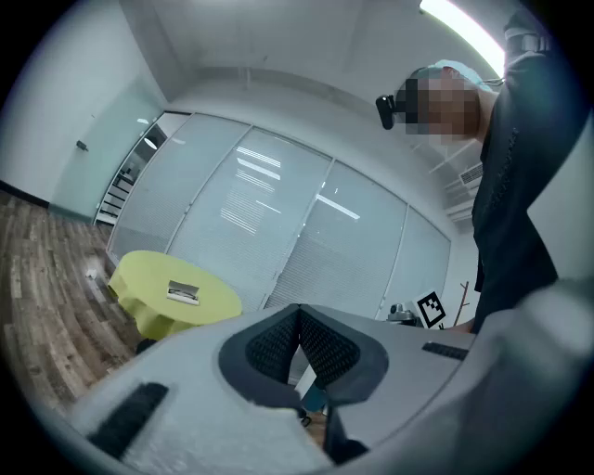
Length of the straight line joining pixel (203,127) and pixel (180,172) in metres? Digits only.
0.75

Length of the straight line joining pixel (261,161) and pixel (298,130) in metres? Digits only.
0.66

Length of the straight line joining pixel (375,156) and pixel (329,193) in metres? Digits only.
0.93

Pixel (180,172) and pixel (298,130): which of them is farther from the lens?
pixel (298,130)

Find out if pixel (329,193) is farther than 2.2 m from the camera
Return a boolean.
False

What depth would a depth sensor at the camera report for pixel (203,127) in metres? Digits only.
1.39

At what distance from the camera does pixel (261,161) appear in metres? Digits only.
1.38

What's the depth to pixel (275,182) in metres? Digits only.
1.35

